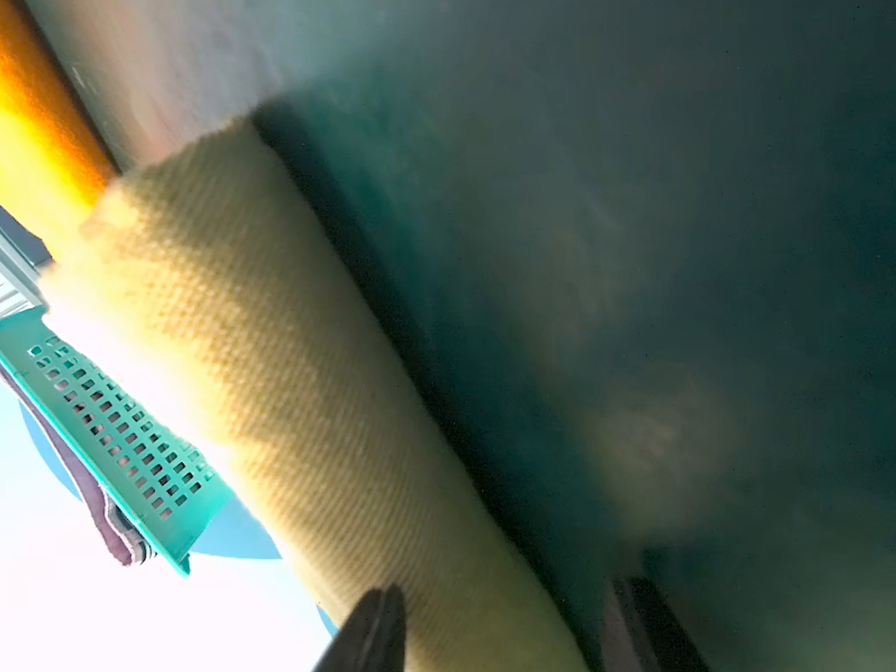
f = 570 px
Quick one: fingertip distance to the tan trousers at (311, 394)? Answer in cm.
5.2
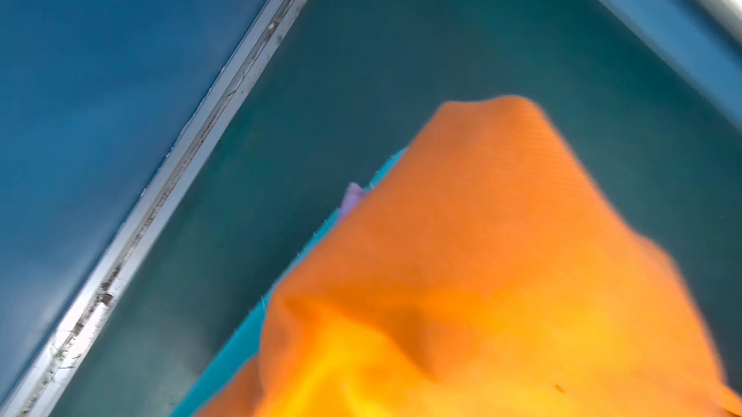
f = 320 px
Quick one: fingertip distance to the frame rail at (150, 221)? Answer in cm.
21.5
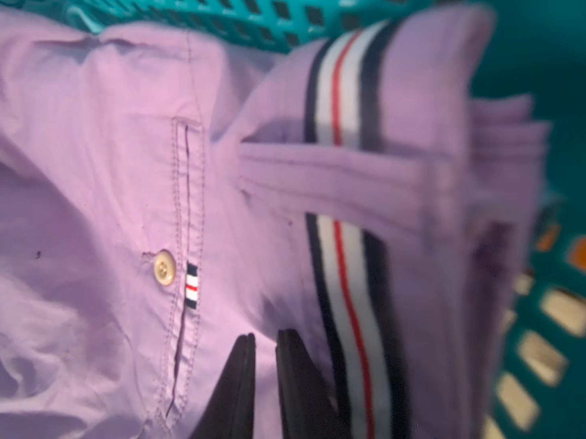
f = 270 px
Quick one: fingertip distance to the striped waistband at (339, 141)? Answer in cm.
7.3
